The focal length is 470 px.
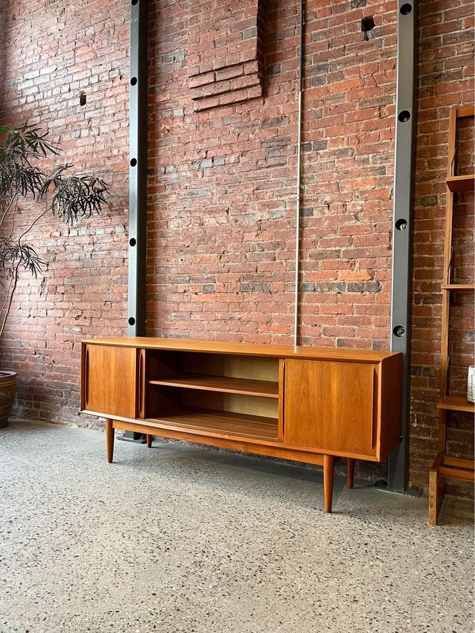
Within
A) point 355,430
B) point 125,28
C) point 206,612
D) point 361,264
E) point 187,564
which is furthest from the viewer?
point 125,28

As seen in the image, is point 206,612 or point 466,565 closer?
point 206,612

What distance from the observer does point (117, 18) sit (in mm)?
4398

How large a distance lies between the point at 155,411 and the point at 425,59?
305 cm

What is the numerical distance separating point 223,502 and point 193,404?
3.56 feet

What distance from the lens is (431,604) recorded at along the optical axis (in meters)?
1.93

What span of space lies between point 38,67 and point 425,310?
15.1 ft

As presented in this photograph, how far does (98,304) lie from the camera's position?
179 inches

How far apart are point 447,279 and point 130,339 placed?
7.77 feet

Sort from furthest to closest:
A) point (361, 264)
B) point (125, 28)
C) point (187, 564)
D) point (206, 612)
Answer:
point (125, 28) → point (361, 264) → point (187, 564) → point (206, 612)

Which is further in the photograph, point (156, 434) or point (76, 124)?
point (76, 124)

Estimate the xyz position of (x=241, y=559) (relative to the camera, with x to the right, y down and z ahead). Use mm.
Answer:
(21, 1163, 2250)

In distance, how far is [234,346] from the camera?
130 inches

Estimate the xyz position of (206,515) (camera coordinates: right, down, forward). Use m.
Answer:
(-0.18, 1.15, 2.72)

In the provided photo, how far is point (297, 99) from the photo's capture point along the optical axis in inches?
138

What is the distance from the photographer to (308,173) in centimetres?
348

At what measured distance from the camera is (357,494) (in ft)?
10.0

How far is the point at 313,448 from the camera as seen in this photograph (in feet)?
9.06

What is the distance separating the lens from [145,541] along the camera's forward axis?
241 cm

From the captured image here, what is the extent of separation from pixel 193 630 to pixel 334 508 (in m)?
1.34

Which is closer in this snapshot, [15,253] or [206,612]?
[206,612]

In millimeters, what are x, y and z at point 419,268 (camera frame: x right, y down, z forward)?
(1205, -320, 3107)

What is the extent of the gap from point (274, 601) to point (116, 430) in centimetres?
277
